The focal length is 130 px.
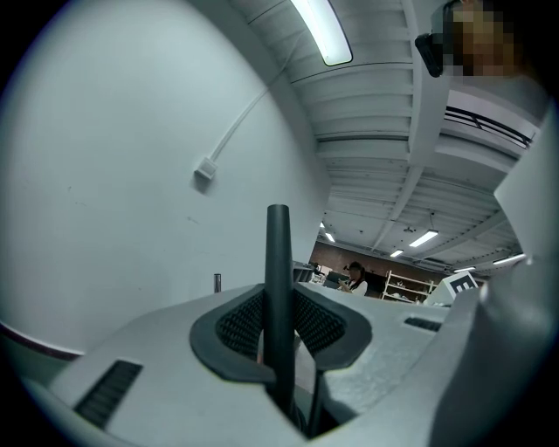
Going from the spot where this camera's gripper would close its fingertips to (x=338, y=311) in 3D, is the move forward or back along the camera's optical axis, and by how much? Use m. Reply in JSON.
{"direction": "back", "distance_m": 0.049}

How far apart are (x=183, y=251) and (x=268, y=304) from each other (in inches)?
28.11

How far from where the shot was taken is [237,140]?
73.5cm

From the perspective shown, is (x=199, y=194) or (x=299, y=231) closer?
(x=199, y=194)

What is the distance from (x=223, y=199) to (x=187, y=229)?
266 mm

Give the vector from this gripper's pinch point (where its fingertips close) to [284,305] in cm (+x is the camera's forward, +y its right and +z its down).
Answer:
(-1.8, -0.5, 1.1)

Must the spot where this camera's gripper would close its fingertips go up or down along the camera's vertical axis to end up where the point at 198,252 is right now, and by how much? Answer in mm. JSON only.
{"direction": "down", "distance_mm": 123}

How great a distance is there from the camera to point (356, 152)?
1.397 meters

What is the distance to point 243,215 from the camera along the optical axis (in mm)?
894

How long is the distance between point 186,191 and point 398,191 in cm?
294.9

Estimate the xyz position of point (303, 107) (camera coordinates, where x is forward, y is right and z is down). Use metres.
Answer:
(1.257, 0.278, -1.349)

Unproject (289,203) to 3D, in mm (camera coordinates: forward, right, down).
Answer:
(1362, 100, -188)

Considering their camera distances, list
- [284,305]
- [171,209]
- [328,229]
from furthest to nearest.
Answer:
1. [328,229]
2. [171,209]
3. [284,305]

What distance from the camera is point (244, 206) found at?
2.914 ft

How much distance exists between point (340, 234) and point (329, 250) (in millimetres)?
1118

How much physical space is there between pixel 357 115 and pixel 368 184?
4.540 feet

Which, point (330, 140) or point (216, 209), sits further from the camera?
point (330, 140)

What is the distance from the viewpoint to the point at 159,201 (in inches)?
18.49

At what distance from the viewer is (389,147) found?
117.6 centimetres

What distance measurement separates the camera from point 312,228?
2025 millimetres

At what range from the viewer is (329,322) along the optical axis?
0.061 m

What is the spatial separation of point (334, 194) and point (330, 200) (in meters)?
0.328

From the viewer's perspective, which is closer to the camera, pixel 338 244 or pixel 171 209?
pixel 171 209

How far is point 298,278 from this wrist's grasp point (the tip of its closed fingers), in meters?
1.584

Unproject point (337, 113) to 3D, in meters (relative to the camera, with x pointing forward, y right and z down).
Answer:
(1.178, 0.654, -1.228)

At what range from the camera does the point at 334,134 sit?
1.465 m

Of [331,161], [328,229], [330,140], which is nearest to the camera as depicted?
[330,140]
